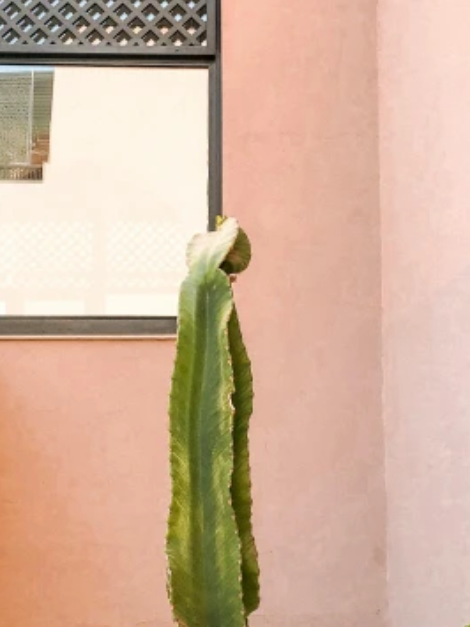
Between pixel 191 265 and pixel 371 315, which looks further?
pixel 371 315

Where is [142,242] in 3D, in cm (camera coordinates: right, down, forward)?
(-29, -22, 295)

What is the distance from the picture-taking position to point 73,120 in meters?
3.01

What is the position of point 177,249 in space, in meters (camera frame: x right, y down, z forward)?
(-0.18, -0.20, 2.95)

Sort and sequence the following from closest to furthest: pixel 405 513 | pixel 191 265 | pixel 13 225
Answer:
1. pixel 191 265
2. pixel 405 513
3. pixel 13 225

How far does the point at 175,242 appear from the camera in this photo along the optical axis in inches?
116

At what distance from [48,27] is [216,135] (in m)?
0.64

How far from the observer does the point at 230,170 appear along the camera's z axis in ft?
9.37

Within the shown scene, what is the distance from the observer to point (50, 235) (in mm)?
2955

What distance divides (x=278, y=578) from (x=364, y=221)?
1084 millimetres

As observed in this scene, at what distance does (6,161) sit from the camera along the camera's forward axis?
2974 mm

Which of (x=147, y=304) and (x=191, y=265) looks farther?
(x=147, y=304)

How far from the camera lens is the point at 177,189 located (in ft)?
9.76

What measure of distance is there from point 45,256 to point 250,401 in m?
2.10

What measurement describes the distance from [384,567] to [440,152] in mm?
1181

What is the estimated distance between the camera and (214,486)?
34.5 inches

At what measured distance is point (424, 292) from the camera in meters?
2.38

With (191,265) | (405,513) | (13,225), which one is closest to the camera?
(191,265)

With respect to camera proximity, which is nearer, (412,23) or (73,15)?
(412,23)

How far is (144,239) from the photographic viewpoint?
2.95 m

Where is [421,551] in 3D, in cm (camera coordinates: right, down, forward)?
(47, 60, 234)

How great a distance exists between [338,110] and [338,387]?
86cm

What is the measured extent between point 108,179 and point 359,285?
86 cm
